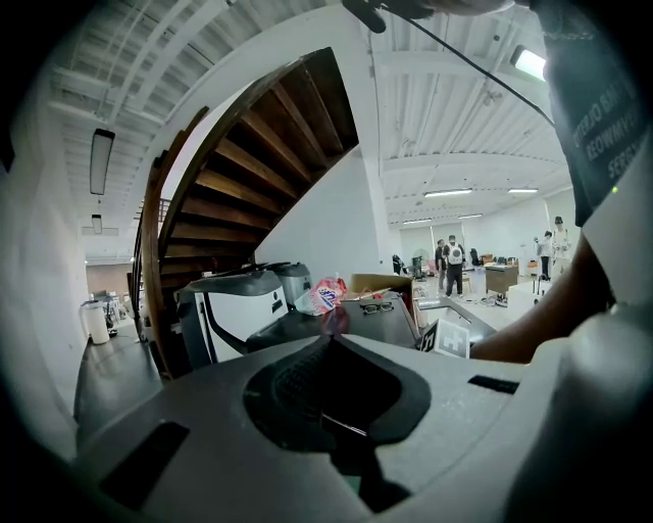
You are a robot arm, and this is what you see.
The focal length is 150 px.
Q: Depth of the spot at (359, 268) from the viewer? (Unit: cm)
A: 184.7 centimeters
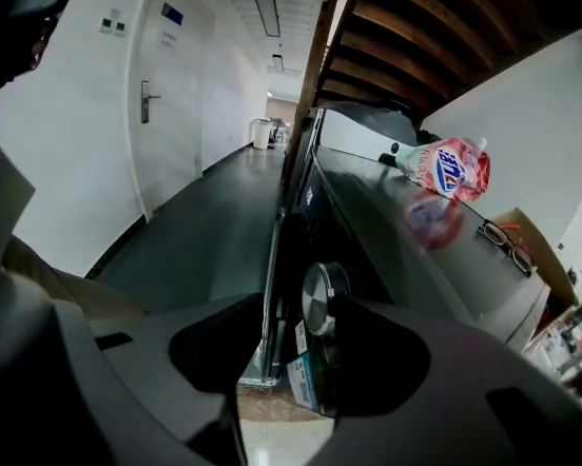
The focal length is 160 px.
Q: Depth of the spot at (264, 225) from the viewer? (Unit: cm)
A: 150.6 centimeters
